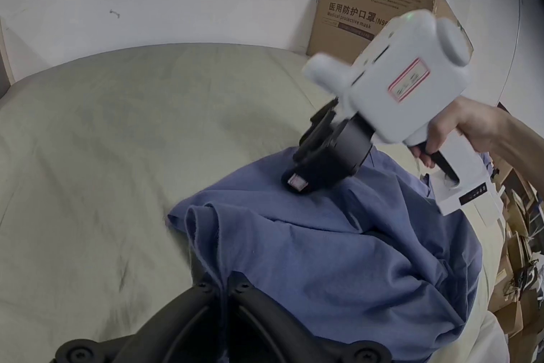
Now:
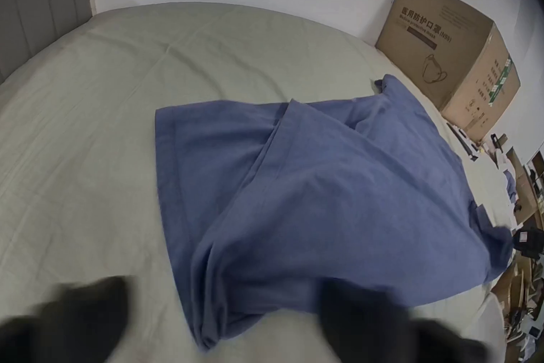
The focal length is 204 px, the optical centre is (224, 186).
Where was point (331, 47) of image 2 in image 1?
[245, 74]
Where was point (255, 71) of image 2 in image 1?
[116, 162]
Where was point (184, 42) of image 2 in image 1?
[56, 130]
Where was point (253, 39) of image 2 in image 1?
[138, 97]
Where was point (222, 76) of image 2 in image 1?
[73, 186]
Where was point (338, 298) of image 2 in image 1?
on the gripper
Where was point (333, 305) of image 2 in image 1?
on the gripper
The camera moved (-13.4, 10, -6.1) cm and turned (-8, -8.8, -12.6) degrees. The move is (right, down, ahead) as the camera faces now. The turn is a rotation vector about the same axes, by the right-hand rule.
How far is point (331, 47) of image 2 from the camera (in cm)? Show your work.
Match in image 1: (245, 74)
Lens distortion: too large to triangulate
Depth by eye ≈ 46.7 cm
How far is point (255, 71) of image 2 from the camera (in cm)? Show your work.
Match in image 1: (116, 162)
Lens distortion: too large to triangulate
Depth by eye ≈ 29.6 cm
